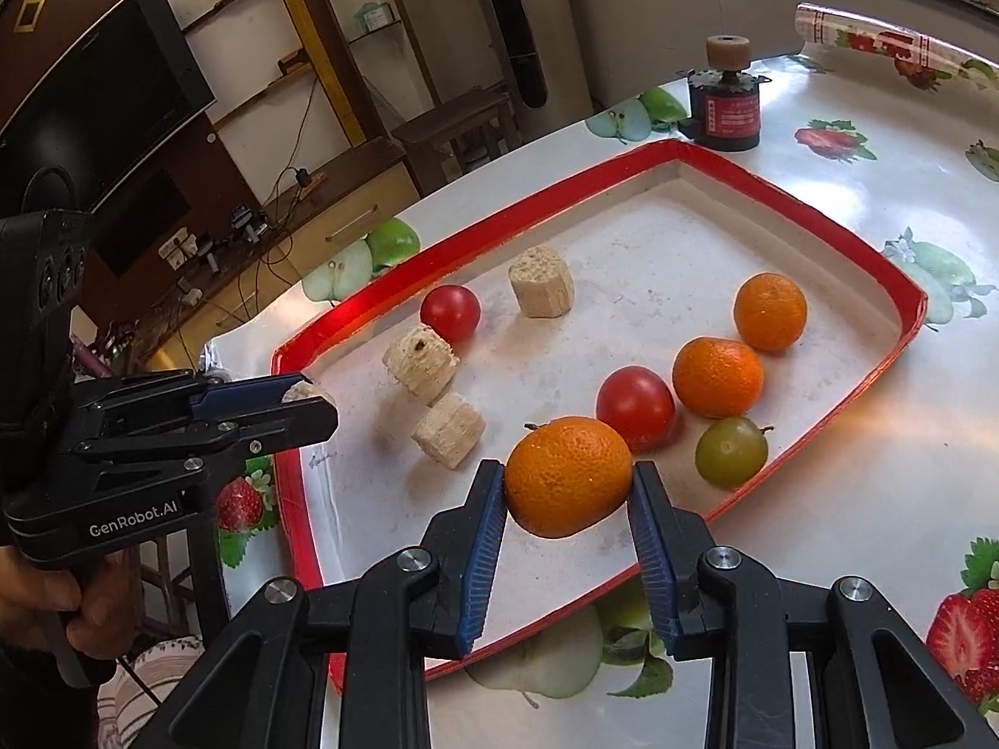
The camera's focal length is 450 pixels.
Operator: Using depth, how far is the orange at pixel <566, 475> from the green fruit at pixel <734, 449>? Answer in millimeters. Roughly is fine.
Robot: 77
